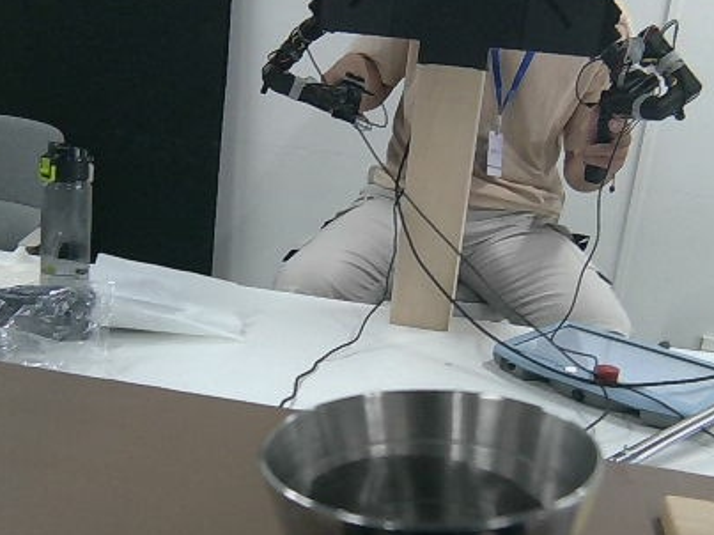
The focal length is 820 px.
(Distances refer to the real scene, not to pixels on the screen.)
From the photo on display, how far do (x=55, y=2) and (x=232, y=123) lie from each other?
61.0cm

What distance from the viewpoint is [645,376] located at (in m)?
1.08

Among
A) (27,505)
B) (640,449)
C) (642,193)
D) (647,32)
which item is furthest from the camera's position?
(642,193)

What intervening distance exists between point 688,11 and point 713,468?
1.81 meters

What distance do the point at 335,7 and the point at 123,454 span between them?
2.671ft

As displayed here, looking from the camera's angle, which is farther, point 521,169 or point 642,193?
point 642,193

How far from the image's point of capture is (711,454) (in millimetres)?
929

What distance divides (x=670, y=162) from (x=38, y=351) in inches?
79.55

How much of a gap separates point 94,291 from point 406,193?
1.545 feet

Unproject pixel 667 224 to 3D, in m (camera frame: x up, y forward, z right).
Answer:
(0.131, 2.488, 0.935)

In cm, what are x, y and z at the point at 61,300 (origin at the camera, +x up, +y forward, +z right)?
(-4.0, 100.4, -36.0)

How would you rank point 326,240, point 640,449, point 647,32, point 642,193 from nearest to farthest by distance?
1. point 640,449
2. point 647,32
3. point 326,240
4. point 642,193

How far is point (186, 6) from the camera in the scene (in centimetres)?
240.4

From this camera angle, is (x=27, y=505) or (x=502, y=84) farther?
(x=502, y=84)

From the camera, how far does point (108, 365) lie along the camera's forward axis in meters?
1.01

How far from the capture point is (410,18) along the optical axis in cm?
118.2

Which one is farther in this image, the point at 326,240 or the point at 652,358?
the point at 326,240

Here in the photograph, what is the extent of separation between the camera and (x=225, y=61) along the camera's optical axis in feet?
7.98

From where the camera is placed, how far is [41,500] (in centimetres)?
51.7

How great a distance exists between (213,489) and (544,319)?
1.01m

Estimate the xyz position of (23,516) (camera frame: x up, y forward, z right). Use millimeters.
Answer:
(-152, 498, -203)

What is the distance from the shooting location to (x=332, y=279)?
4.775 feet

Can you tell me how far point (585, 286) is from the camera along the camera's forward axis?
1456mm
